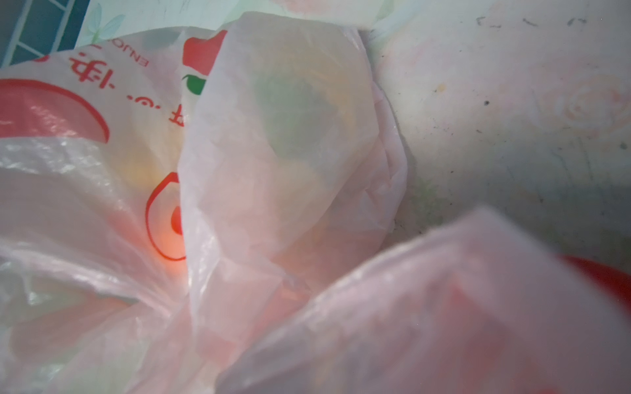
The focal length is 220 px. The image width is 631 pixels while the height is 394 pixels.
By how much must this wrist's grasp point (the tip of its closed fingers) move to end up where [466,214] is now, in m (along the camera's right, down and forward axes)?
(0.097, -0.045, 0.052)

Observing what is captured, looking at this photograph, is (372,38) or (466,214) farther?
(372,38)

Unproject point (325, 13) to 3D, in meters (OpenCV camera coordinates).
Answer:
(0.005, -0.175, 0.215)

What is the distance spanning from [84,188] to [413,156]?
19.5cm

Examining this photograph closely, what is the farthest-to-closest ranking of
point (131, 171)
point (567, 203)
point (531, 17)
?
point (531, 17) > point (567, 203) > point (131, 171)

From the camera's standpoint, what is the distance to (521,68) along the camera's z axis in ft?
0.505

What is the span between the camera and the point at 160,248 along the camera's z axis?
110 mm

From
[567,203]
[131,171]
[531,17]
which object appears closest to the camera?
[131,171]

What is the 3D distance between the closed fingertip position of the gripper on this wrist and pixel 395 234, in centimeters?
9.4

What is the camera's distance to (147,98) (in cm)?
11.8

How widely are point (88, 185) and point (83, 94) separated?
43 millimetres

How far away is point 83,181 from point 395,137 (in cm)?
18.8

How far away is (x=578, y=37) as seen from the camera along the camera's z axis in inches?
5.74

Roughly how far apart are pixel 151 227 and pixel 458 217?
182mm

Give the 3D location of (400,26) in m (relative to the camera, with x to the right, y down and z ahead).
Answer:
(0.068, -0.142, 0.188)

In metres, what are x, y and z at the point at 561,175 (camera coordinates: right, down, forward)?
(0.150, -0.018, 0.137)

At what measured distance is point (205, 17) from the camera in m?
0.282

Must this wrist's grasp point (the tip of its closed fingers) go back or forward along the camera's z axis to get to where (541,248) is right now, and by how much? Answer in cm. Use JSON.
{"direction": "forward", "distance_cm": 3.8}

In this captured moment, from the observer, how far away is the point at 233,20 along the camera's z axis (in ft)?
0.857

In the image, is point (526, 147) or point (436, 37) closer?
point (526, 147)

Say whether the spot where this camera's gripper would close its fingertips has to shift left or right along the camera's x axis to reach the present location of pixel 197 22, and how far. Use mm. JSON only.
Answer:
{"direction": "left", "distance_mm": 158}

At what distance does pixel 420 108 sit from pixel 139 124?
0.184 m

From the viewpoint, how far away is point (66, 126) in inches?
4.07

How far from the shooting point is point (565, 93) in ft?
0.470

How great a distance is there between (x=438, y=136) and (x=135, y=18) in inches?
18.28

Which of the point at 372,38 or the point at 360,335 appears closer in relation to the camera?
the point at 360,335

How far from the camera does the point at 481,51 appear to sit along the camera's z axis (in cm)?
16.4
